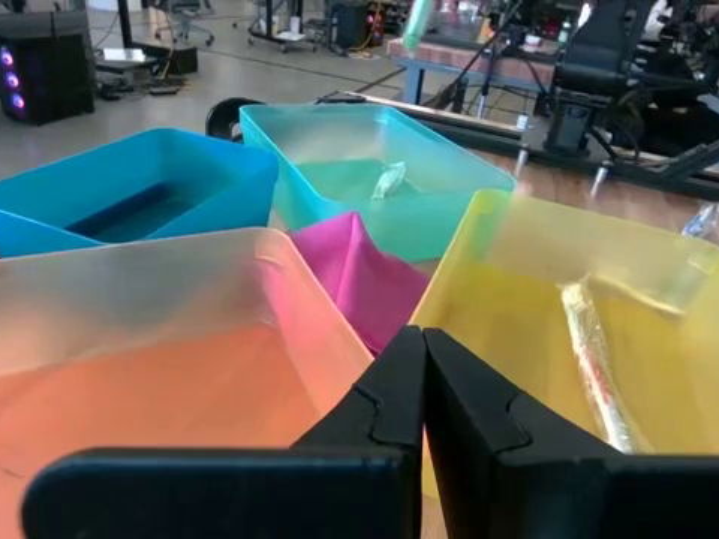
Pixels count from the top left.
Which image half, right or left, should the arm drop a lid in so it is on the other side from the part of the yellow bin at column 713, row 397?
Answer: left
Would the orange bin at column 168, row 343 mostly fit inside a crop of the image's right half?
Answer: no
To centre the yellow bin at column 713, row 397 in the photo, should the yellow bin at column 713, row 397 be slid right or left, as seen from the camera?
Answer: left
